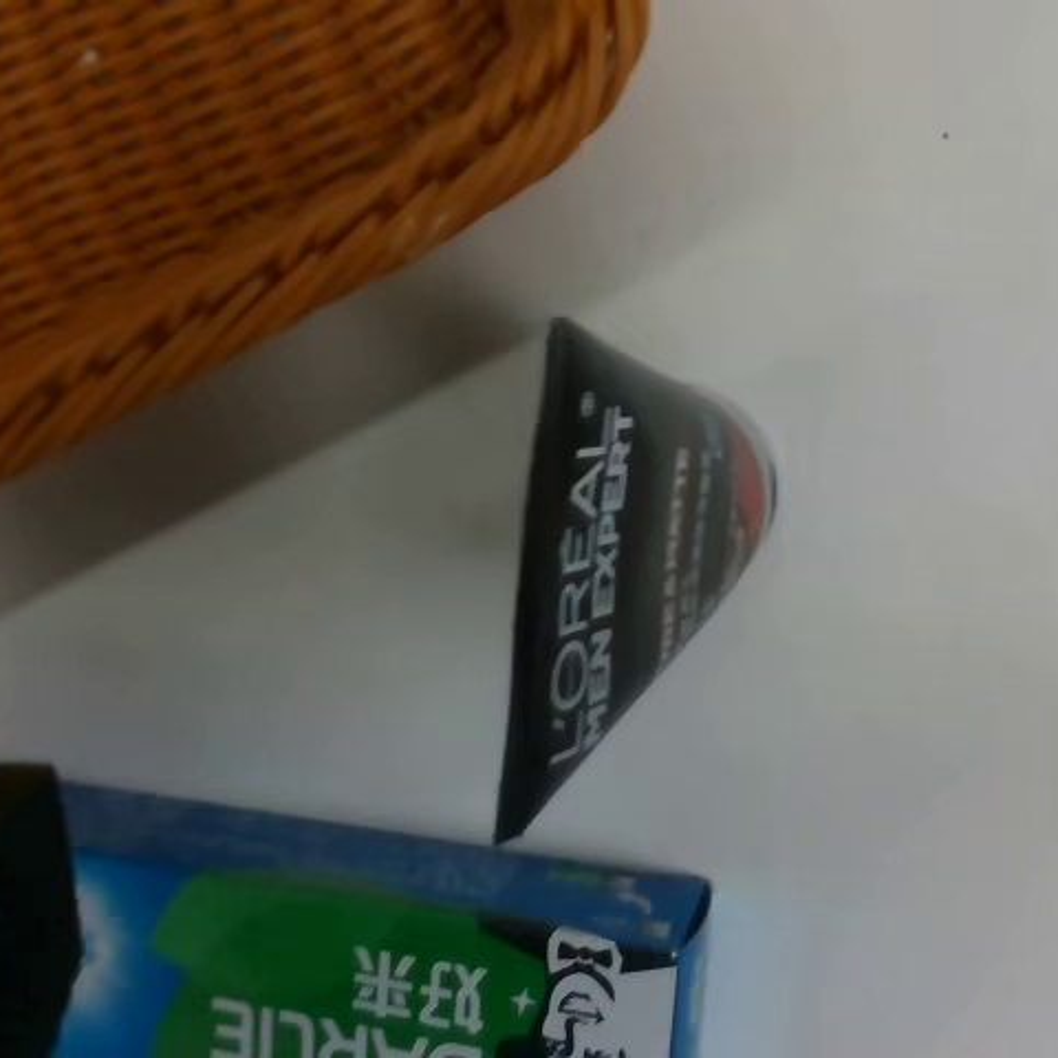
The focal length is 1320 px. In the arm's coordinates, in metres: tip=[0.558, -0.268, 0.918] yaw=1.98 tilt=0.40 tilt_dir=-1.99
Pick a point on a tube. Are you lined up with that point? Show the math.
Tube: pixel (616, 571)
Spot straight below the gripper: (831, 587)
Error right in the picture ~ -0.024 m
Error up in the picture ~ 0.016 m
Picture right, in the arm's axes = (cos(yaw), sin(yaw)) = (cos(1.98), sin(1.98)) = (-0.398, 0.917)
Picture up, in the arm's axes = (-sin(yaw), cos(yaw)) = (-0.917, -0.398)
Move = error right * picture right + error up * picture up = -0.024 * (-0.398, 0.917) + 0.016 * (-0.917, -0.398) = (-0.005, -0.028) m
Target = tip + move = (0.558, -0.268) + (-0.005, -0.028) = (0.553, -0.296) m
Distance to move = sqrt((-0.005)**2 + (-0.028)**2) = 0.028 m
Lined up (within 0.02 m)? 0.028 >= 0.02, so no
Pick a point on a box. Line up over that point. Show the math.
Box: pixel (360, 951)
Spot straight below the gripper: (831, 587)
Error right in the picture ~ -0.101 m
Error up in the picture ~ -0.080 m
Picture right, in the arm's axes = (cos(yaw), sin(yaw)) = (cos(1.98), sin(1.98)) = (-0.398, 0.917)
Picture up, in the arm's axes = (-sin(yaw), cos(yaw)) = (-0.917, -0.398)
Move = error right * picture right + error up * picture up = -0.101 * (-0.398, 0.917) + (-0.080) * (-0.917, -0.398) = (0.114, -0.061) m
Target = tip + move = (0.558, -0.268) + (0.114, -0.061) = (0.672, -0.329) m
Distance to move = sqrt(0.114**2 + (-0.061)**2) = 0.129 m
Lined up to begin with (within 0.02 m)? 0.129 >= 0.02, so no
